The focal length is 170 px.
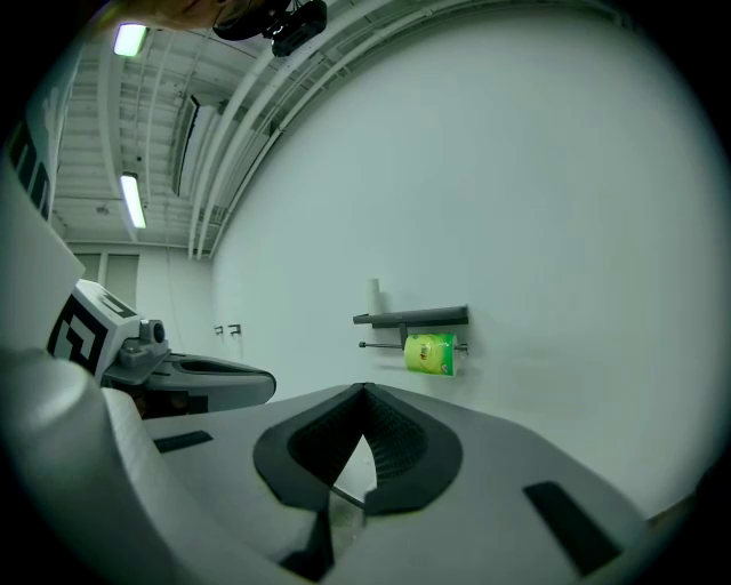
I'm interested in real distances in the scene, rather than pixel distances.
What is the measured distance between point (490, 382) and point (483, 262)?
0.970 feet

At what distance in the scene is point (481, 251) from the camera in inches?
14.39

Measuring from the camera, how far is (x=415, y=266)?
46.8cm

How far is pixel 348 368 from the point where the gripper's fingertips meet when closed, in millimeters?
561

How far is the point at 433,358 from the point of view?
0.330 meters

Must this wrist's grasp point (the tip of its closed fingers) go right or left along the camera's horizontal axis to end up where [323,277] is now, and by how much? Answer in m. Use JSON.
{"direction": "left", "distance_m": 0.166}

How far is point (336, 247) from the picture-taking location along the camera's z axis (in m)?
0.651

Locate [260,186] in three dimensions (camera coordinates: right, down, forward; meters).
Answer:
(-0.913, -0.944, 1.223)

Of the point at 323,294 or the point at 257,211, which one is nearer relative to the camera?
the point at 323,294

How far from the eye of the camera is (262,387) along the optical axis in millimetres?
126

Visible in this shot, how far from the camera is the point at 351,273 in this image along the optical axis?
607mm

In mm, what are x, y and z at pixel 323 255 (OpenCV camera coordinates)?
(-175, -166, 696)

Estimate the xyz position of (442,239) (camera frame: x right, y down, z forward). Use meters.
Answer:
(0.201, -0.147, 0.421)

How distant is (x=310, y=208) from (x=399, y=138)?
19.51 inches

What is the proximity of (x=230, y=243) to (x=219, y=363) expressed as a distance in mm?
2342

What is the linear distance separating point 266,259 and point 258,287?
226 mm

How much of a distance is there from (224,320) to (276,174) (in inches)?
80.06

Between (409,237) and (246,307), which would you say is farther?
(246,307)

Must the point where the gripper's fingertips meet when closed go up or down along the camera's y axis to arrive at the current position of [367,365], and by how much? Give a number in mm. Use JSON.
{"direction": "down", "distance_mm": 186}

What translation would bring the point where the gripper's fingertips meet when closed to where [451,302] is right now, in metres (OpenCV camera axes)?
(0.224, -0.036, 0.305)

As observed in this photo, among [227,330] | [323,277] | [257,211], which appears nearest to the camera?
[323,277]

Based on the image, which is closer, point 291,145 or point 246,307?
point 291,145

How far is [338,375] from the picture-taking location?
0.652m

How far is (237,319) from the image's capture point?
1.542 m

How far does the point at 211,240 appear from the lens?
2410 millimetres

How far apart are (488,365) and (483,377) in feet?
0.116

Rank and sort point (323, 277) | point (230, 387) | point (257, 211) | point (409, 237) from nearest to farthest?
point (230, 387) → point (409, 237) → point (323, 277) → point (257, 211)
